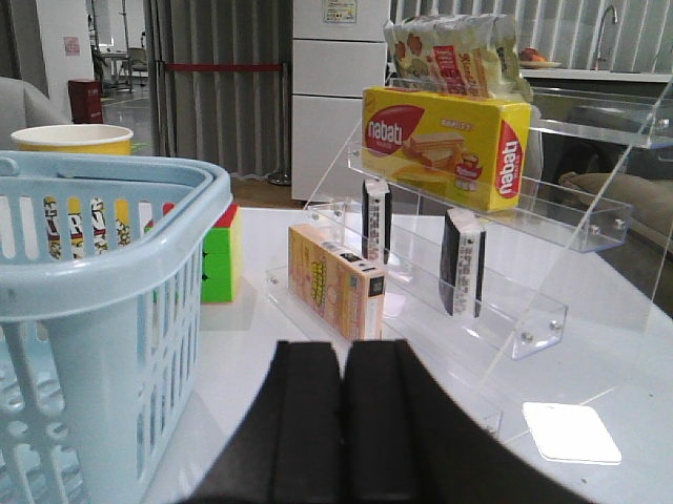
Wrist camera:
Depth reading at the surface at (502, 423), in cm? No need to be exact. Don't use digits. forty-two centimetres
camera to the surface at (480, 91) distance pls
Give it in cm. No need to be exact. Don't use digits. forty-nine centimetres
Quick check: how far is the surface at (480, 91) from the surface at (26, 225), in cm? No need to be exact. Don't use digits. forty-one centimetres
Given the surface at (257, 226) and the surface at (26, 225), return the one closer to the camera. the surface at (26, 225)
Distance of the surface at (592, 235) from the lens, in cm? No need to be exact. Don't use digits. thirty-seven centimetres
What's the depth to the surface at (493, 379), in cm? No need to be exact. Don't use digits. forty-seven centimetres
